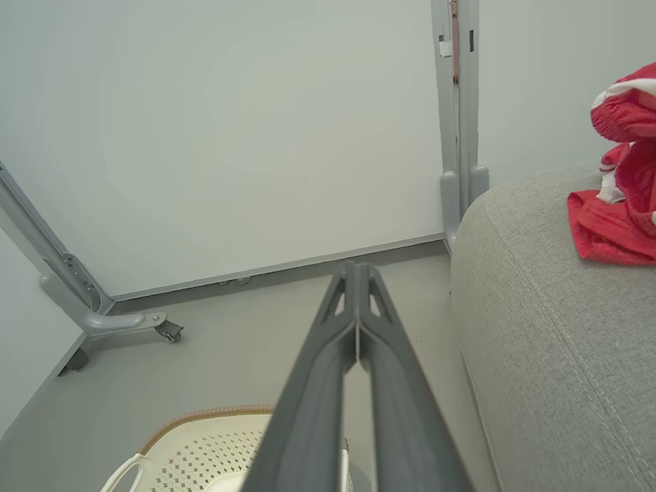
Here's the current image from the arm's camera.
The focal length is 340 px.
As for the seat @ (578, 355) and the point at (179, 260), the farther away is the point at (179, 260).
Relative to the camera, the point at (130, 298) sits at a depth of 97 centimetres.
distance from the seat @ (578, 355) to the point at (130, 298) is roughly 105 centimetres
